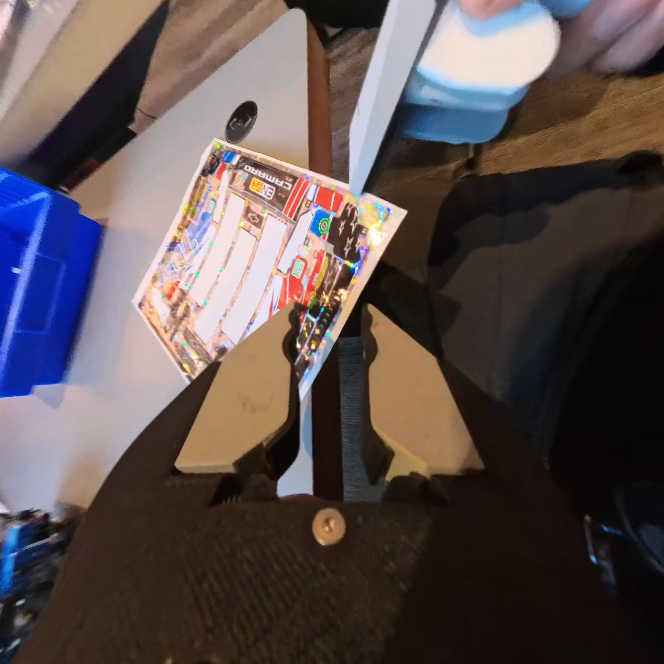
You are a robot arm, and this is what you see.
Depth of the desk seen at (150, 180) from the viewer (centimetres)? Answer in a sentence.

From where the picture was taken, the desk seen at (150, 180) is about 27.7 centimetres away.

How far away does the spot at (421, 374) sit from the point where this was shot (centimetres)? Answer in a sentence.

The spot at (421, 374) is at a depth of 8.9 centimetres.

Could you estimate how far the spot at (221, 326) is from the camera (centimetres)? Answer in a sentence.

Looking through the camera, the spot at (221, 326) is about 18.9 centimetres away.

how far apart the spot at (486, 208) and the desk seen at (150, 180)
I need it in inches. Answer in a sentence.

The Euclidean distance from the spot at (486, 208) to the desk seen at (150, 180) measures 12.2 inches.

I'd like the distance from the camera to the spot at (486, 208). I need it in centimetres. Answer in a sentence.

The camera sees the spot at (486, 208) at a depth of 21.6 centimetres.

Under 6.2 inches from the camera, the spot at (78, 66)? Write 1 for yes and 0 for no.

0

